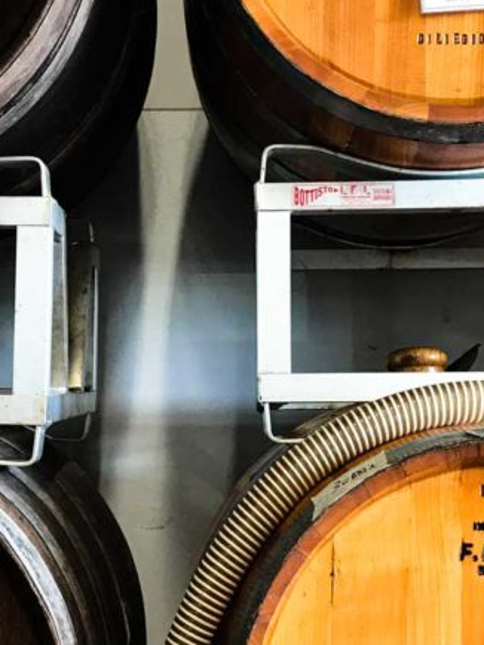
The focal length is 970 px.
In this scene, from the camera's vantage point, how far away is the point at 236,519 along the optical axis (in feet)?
4.22

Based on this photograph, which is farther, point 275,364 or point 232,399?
point 232,399

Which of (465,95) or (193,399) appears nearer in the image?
(465,95)

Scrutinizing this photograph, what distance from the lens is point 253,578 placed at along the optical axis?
1261 millimetres

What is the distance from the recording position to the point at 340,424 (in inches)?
49.2

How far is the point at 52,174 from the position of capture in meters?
1.59

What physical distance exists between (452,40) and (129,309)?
109 cm

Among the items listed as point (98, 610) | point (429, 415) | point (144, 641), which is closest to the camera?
point (429, 415)

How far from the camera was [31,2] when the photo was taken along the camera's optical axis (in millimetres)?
1283

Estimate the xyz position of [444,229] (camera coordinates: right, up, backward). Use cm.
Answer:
(34, 16, -167)

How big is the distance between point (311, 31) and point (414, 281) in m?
1.01

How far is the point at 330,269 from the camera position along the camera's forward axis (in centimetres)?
216

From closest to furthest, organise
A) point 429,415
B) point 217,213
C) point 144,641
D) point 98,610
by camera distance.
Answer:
point 429,415, point 98,610, point 144,641, point 217,213

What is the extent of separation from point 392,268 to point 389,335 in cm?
19

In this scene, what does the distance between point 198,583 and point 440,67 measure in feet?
2.46

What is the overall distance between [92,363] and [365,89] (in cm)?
98

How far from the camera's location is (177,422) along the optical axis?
2.16 m

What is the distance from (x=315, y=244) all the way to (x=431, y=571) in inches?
38.2

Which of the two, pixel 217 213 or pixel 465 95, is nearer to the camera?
pixel 465 95

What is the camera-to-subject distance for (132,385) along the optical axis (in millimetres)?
2157

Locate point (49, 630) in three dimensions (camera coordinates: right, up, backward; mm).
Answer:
(-245, -390, -1221)

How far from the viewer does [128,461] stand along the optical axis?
215 cm

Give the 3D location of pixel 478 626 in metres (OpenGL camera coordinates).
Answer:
(0.28, -0.36, -1.19)
